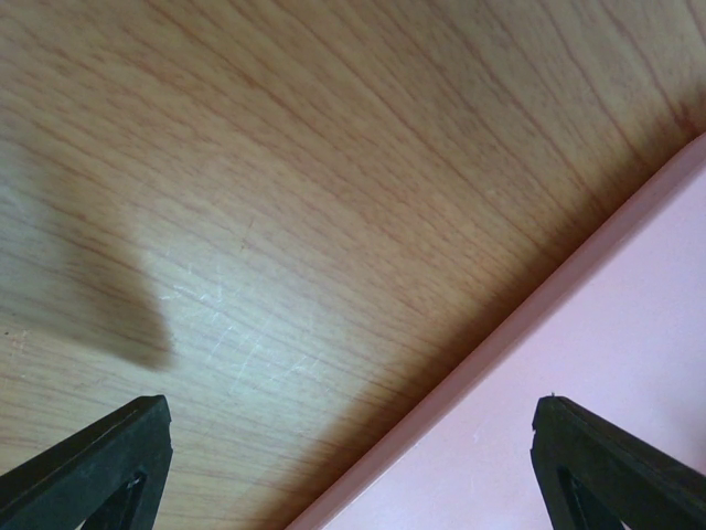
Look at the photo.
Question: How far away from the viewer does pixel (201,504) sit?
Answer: 13.6 centimeters

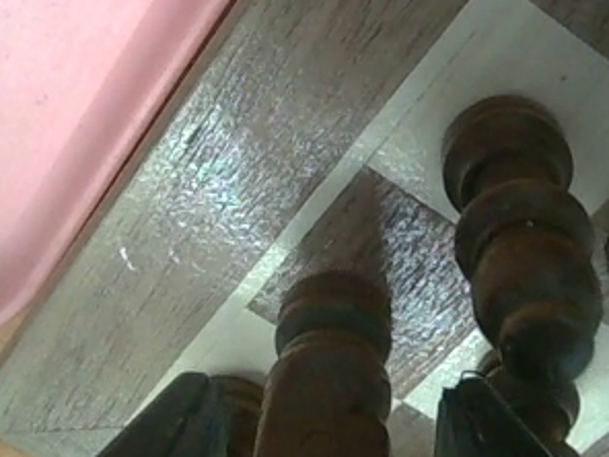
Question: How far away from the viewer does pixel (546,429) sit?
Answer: 11.3 centimeters

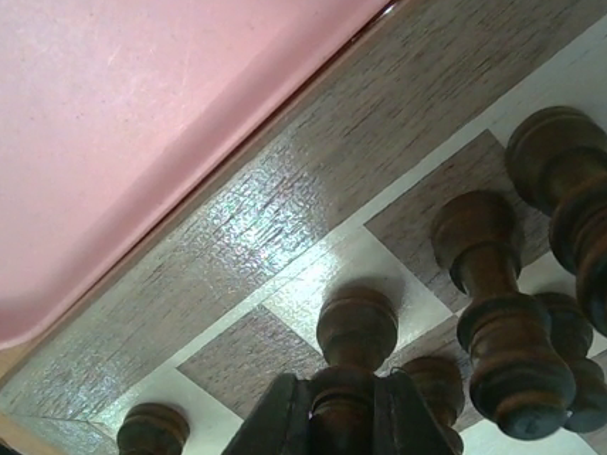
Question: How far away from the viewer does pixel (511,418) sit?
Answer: 6.9 centimeters

